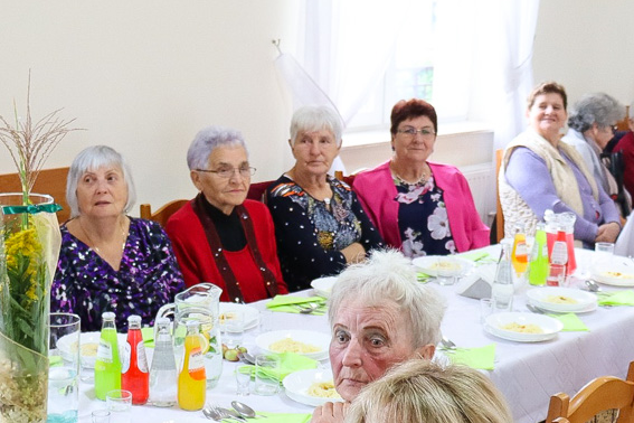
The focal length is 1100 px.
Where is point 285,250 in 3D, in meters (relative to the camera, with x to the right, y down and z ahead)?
(-0.13, 0.15, 4.35)

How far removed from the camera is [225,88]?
5.00 m

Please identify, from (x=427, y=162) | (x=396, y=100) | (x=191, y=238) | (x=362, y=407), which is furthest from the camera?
(x=396, y=100)

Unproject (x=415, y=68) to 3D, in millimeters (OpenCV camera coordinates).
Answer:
(557, -813, 6405)

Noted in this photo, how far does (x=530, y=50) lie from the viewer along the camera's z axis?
6.53 metres

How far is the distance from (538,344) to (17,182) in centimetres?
214

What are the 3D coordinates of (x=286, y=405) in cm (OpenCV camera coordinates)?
(-7, 47, 264)

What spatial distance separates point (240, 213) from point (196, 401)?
169cm

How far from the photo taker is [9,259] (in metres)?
2.15

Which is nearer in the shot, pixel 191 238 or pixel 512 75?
pixel 191 238

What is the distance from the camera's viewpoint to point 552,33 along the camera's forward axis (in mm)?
6924

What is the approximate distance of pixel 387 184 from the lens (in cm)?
490

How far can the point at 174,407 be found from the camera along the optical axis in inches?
101

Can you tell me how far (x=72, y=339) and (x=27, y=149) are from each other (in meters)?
1.52

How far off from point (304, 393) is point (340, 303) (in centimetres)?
33

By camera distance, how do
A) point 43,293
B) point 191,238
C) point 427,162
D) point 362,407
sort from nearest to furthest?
point 362,407 < point 43,293 < point 191,238 < point 427,162

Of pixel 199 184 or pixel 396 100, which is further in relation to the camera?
pixel 396 100

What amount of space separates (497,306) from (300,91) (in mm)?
2036

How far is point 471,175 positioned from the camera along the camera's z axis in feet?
21.2

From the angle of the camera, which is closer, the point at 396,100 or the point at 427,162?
the point at 427,162

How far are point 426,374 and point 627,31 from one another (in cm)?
654

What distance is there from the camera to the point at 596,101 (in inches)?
245

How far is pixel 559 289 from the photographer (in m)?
3.72
